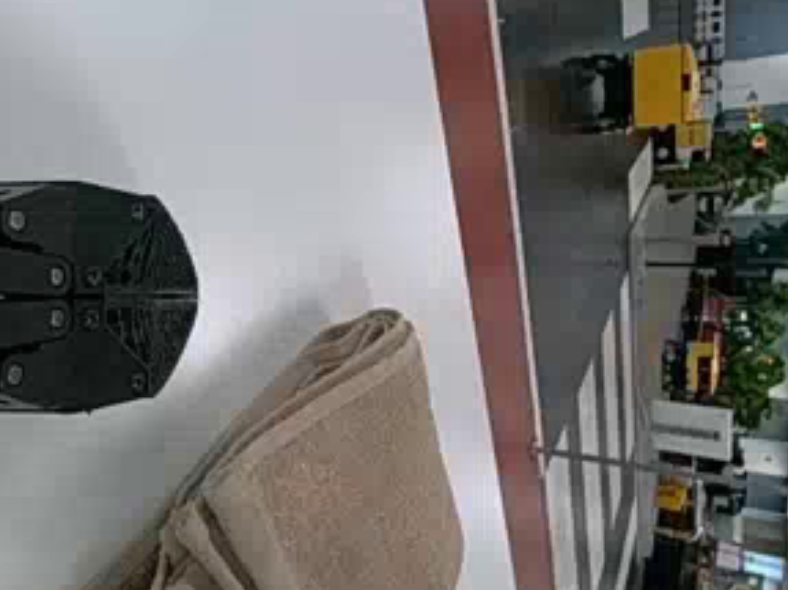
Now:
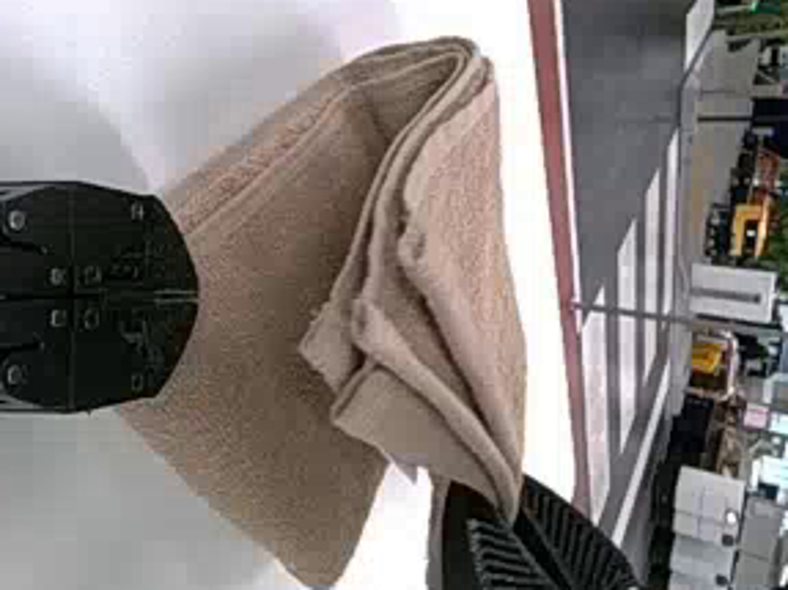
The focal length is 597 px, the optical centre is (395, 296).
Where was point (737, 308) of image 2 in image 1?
[698, 445]
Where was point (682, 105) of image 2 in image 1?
[630, 251]
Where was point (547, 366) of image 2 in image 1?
[496, 584]
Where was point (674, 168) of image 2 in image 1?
[626, 311]
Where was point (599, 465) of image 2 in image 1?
out of view
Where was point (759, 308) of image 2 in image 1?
[719, 445]
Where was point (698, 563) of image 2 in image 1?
out of view
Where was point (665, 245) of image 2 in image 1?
[624, 388]
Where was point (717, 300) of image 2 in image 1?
[678, 437]
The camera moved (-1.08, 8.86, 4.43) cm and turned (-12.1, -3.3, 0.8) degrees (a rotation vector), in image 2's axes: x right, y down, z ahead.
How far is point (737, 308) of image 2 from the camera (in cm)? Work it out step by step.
In image 1: (698, 445)
Lens distortion: small
With the camera's turn undone = (698, 445) rotated by (12.1, 3.3, -0.8) degrees = (734, 314)
Parallax in y = 314 − 308 = 6 px, too small to triangulate
Depth by eye ≈ 699.8 cm
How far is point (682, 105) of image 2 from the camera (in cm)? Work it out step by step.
In image 1: (630, 251)
Lens distortion: small
With the camera's turn undone = (630, 251) rotated by (12.1, 3.3, -0.8) degrees = (680, 113)
Parallax in y = 113 − 105 = 8 px, too small to triangulate
Depth by eye ≈ 592.7 cm
